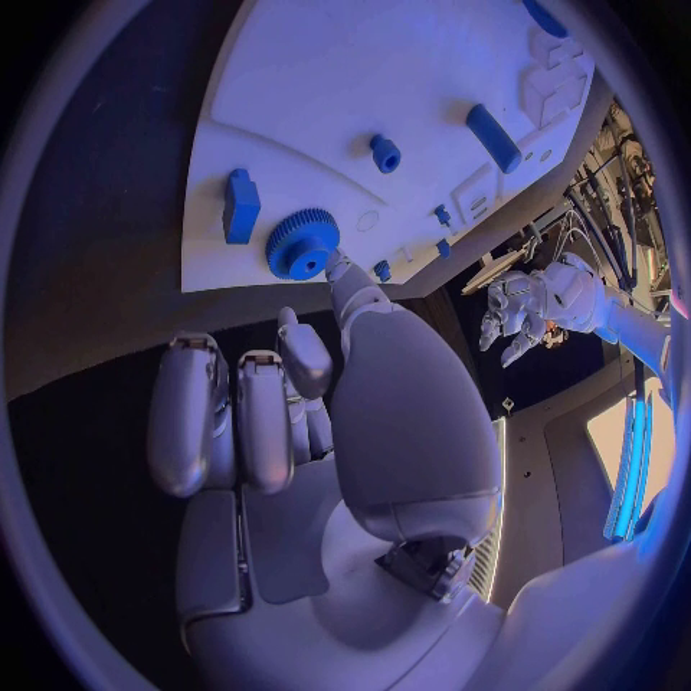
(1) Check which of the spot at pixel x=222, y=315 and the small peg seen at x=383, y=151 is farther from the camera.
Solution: The spot at pixel x=222, y=315
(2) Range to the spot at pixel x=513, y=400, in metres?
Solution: Around 2.193 m
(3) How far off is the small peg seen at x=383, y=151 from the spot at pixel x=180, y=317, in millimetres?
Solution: Around 192 mm
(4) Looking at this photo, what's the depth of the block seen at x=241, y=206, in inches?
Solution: Around 2.6 in
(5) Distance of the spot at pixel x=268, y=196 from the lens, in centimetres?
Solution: Around 9.5 cm
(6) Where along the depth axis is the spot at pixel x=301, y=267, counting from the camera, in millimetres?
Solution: Around 133 mm
